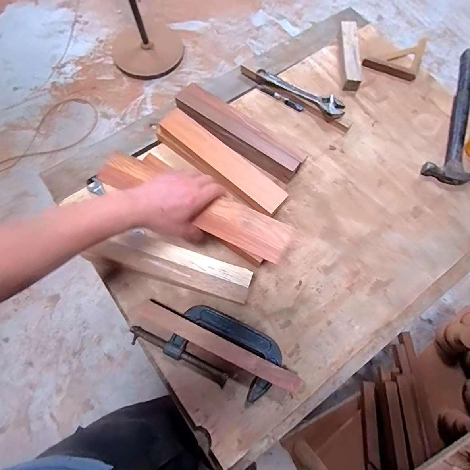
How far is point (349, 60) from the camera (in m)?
0.79
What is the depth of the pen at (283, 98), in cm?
77.6
